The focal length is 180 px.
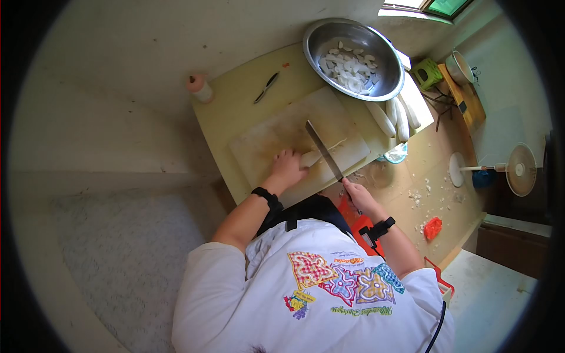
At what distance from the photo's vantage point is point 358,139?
61.3cm

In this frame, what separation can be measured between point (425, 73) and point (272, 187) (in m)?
2.034

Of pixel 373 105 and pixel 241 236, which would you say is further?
pixel 373 105

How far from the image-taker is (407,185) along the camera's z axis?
1.398m

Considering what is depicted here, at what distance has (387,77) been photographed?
1.857 ft

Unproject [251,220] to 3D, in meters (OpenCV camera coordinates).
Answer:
(-0.069, 0.100, 0.397)

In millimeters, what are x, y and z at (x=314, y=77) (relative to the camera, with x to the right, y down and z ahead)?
(127, -382, 614)

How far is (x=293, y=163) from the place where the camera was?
1.718ft

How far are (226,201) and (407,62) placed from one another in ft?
4.498

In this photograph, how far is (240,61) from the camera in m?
0.613

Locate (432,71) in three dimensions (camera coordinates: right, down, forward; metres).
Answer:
(1.569, -1.101, 1.118)

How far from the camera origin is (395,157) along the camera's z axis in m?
1.166

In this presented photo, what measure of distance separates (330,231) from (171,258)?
1.782 feet

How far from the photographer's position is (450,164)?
140.1cm

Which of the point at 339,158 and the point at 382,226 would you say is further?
the point at 339,158

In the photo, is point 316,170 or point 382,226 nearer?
point 382,226

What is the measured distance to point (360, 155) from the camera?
62.0cm

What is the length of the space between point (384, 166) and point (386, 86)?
3.225ft

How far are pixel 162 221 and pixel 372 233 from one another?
2.400 feet

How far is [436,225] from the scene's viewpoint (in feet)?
4.433

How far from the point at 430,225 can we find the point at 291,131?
183.6 cm
